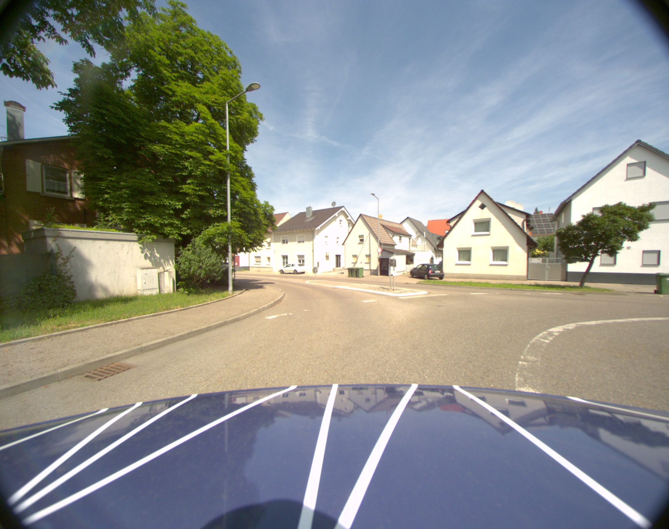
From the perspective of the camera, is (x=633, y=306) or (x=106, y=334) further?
(x=633, y=306)

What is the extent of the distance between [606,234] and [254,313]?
16.7 meters

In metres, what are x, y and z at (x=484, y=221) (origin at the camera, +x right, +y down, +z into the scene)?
(12.71, -3.87, 20.07)

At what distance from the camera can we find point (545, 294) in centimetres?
1285

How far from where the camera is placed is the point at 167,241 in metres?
10.0

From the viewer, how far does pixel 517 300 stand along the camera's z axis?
420 inches

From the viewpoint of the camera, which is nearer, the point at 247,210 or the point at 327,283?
the point at 247,210

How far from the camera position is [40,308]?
6.15m

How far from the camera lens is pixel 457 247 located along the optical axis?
2138 centimetres

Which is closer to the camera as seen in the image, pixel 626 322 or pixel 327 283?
pixel 626 322

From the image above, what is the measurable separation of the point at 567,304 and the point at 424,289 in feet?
22.0

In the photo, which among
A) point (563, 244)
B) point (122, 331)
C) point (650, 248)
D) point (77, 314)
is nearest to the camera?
point (122, 331)

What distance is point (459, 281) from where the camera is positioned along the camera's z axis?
1766 cm

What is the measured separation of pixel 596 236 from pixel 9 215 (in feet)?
96.3

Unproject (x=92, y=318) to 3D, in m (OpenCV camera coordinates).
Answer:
(-5.83, 1.23, 5.62)

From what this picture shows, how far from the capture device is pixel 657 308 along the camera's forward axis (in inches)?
353

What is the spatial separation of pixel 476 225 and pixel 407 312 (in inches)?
659

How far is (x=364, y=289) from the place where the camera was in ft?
47.1

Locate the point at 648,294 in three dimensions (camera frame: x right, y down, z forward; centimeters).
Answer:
(1599, 142, 1200)

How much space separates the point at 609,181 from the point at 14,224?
3437 cm

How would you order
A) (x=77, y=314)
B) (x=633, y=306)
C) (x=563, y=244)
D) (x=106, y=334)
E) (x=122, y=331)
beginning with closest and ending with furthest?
(x=106, y=334) → (x=122, y=331) → (x=77, y=314) → (x=633, y=306) → (x=563, y=244)

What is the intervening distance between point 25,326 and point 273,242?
3159 centimetres

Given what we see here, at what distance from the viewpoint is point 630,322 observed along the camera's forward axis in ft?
22.3
